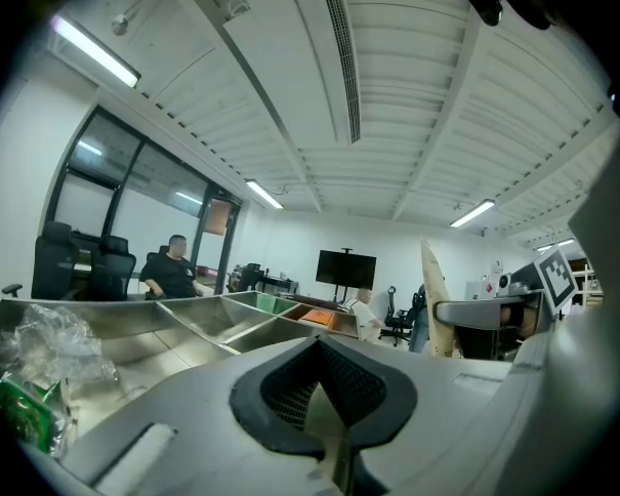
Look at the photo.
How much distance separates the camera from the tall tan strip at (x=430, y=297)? 155mm
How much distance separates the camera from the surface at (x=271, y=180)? 3107mm
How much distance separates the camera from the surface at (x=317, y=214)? 4004mm
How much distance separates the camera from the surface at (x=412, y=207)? 3001mm
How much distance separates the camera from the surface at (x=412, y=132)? 1346mm
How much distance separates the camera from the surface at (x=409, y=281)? 3249mm
